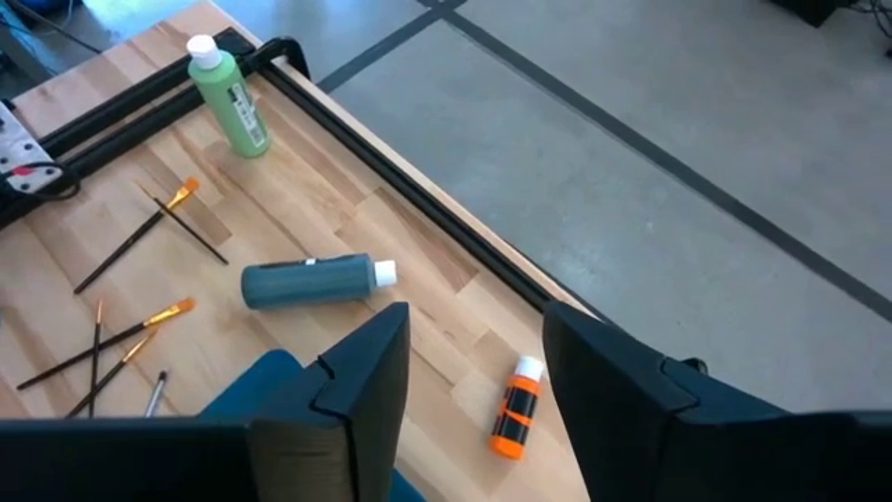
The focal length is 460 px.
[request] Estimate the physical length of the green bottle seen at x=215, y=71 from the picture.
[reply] 16 centimetres
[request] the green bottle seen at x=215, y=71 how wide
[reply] 5 centimetres
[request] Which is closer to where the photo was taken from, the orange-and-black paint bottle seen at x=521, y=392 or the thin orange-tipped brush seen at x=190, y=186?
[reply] the orange-and-black paint bottle
